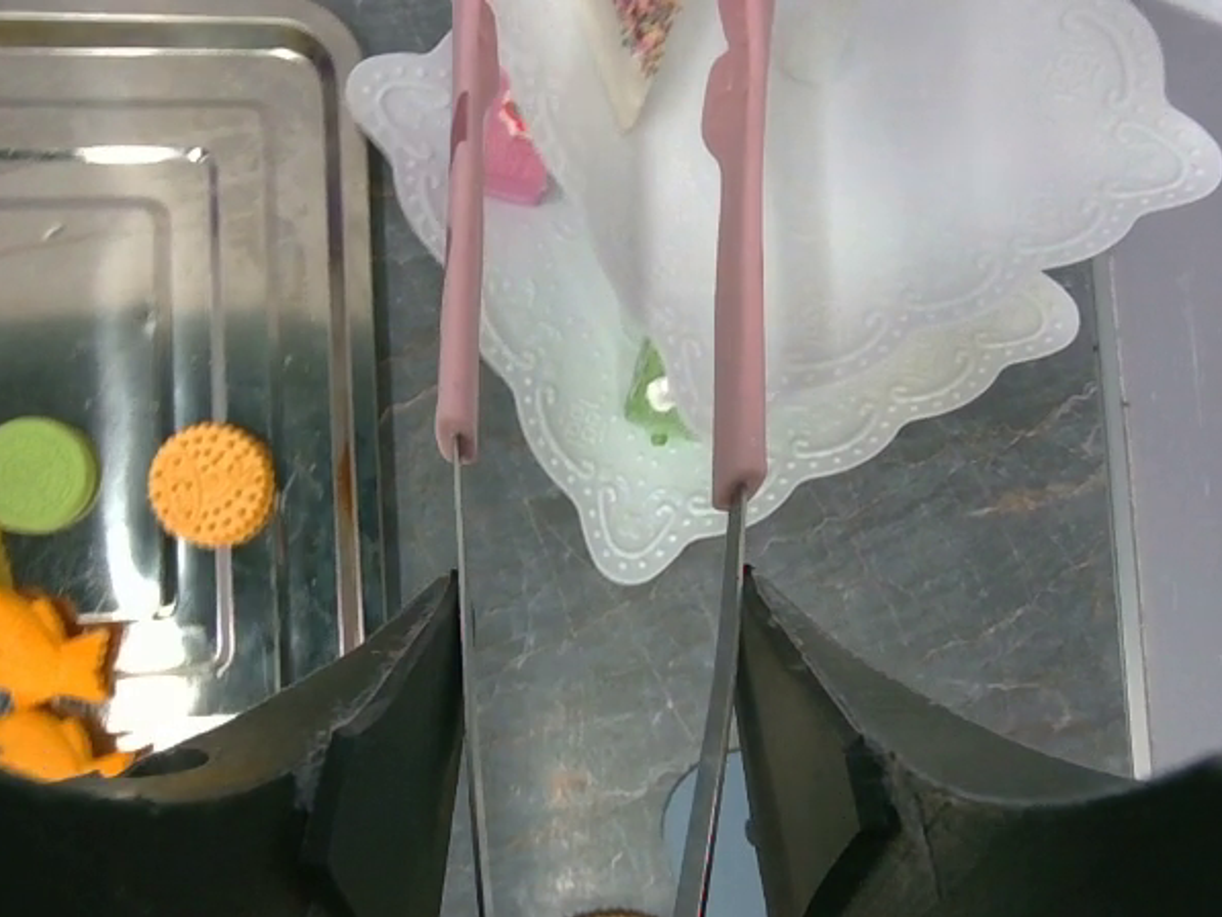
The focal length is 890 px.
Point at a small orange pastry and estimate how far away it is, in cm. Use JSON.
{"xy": [17, 653], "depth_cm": 33.3}
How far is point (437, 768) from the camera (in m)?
0.113
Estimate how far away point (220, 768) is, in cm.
7.1
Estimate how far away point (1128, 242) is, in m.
0.464
